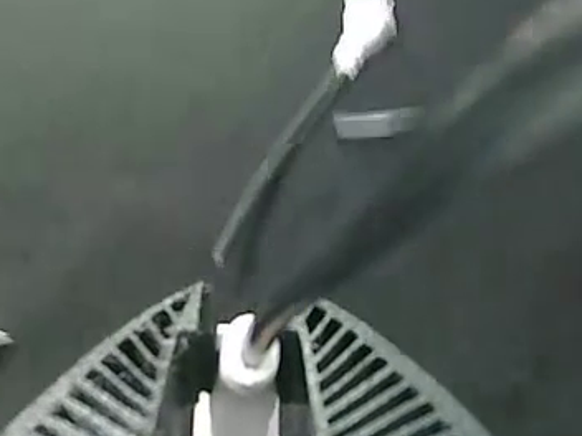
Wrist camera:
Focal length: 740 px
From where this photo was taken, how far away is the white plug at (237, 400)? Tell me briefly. Measured from the camera, the white plug at (237, 400) is 12.3 cm away.
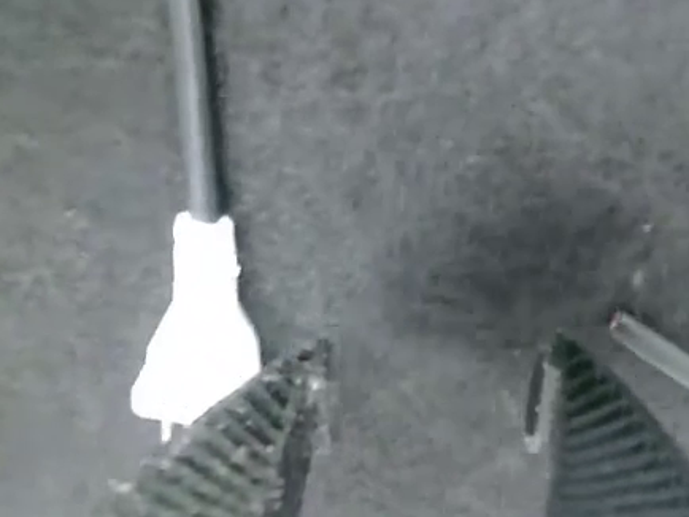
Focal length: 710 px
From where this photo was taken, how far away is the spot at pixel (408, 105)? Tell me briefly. Measured from the camera, the spot at pixel (408, 105) is 10.4 cm away.
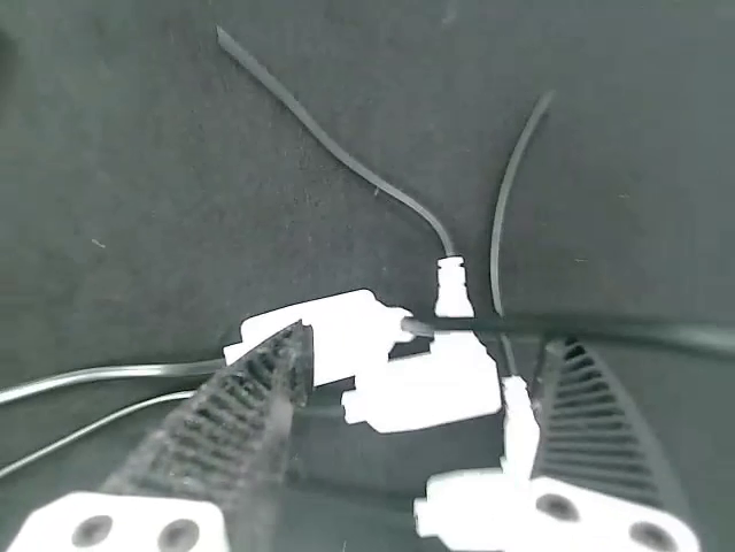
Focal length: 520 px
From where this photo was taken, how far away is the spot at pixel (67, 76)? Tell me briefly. Measured from the camera, the spot at pixel (67, 76) is 20.1 cm away.
